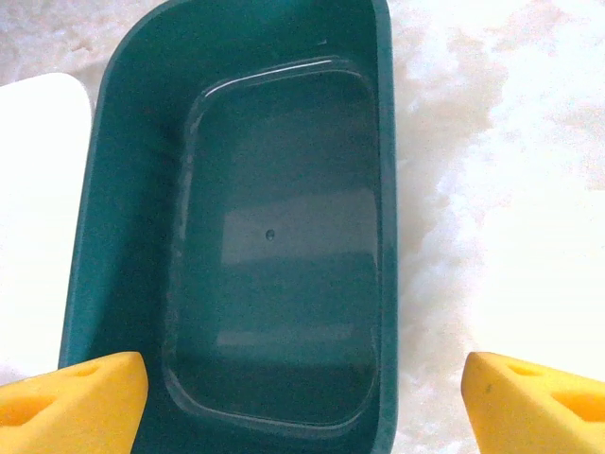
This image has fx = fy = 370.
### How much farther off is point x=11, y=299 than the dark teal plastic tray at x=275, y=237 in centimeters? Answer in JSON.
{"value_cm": 7.6}

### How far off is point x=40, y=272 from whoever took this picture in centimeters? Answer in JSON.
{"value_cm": 29.2}

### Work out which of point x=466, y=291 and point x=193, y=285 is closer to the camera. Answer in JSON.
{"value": "point x=466, y=291"}

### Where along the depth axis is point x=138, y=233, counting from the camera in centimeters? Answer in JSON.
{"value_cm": 21.1}

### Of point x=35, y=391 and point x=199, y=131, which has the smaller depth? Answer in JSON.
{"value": "point x=35, y=391"}

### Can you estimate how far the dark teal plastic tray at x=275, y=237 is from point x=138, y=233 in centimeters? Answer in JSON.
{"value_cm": 7.8}

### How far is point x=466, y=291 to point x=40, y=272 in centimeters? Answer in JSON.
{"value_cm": 30.9}

